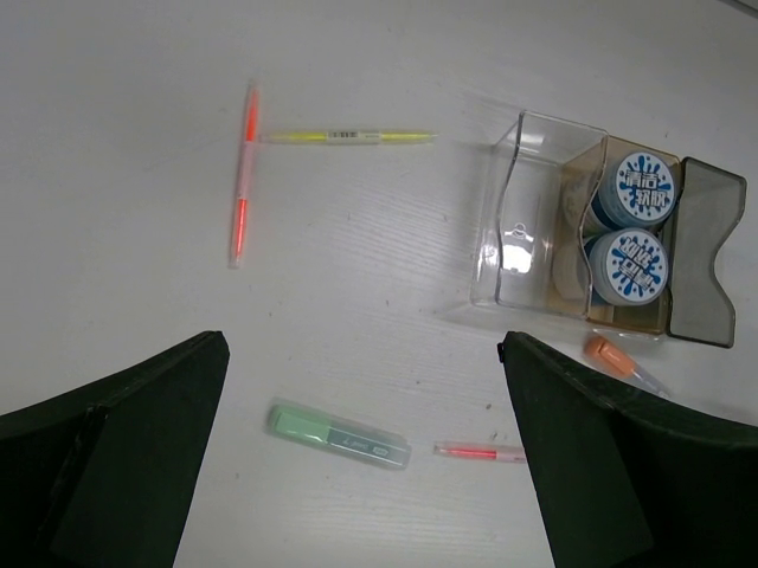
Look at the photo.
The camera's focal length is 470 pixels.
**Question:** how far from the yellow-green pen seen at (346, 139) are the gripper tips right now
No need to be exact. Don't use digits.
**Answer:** Twenty-nine centimetres

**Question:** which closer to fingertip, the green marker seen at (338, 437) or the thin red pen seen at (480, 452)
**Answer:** The green marker

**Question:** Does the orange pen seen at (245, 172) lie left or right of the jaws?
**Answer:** Left

